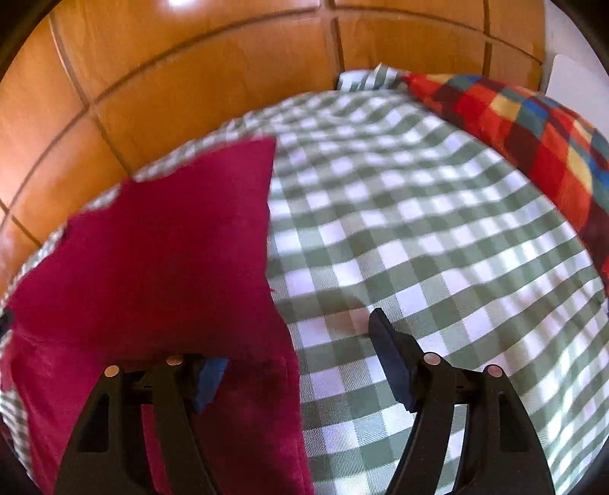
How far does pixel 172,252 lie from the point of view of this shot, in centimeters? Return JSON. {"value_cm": 15.5}
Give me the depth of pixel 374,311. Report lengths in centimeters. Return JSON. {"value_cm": 11.1}
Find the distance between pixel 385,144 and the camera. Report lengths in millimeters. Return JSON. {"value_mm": 200}
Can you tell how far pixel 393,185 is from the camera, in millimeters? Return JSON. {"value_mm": 169}
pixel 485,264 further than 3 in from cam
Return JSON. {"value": true}
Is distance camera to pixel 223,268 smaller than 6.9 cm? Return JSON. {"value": false}
